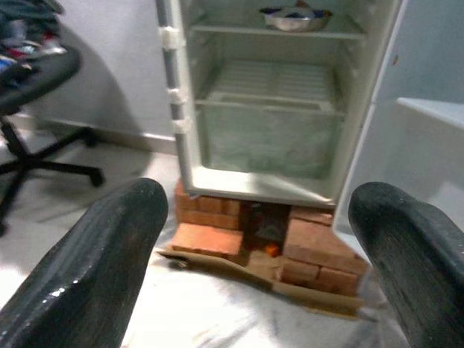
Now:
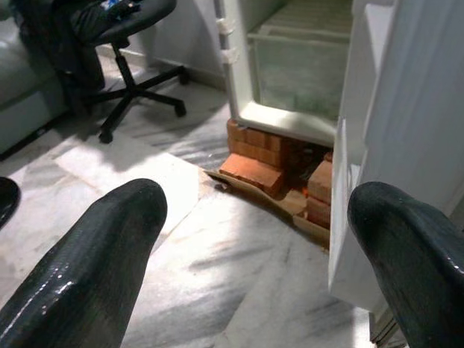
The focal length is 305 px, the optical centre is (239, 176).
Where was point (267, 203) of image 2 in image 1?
[236, 273]
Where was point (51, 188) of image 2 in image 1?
out of view
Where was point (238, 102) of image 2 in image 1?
[191, 172]
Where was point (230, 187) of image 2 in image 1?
[188, 263]
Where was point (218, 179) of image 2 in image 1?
[173, 257]
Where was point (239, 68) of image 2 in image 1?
[192, 136]
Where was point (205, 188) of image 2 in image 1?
[158, 270]
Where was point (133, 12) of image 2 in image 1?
[31, 74]
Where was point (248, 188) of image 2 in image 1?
[212, 261]
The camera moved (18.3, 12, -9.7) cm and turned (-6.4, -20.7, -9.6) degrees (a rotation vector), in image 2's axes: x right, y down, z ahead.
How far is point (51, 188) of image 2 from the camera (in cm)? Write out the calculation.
In image 1: out of view, so can't triangulate
Depth by eye ~ 119.2 cm
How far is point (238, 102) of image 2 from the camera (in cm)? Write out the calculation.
In image 1: (191, 172)
Lens distortion: small
With the camera's turn undone = (191, 172) rotated by (6.4, 20.7, 9.6) degrees = (306, 139)
Parallax in x = 306 - 238 = 68 px
Pixels from centre = 306 - 239 = 67 px
Depth = (focal length * move right - pixels from centre * move ahead) / parallax = (305 * 18.3 - 67 * (-9.7)) / 68 = (5581.5 - (-649.9)) / 68 = 6231.4 / 68 = 91.6 cm
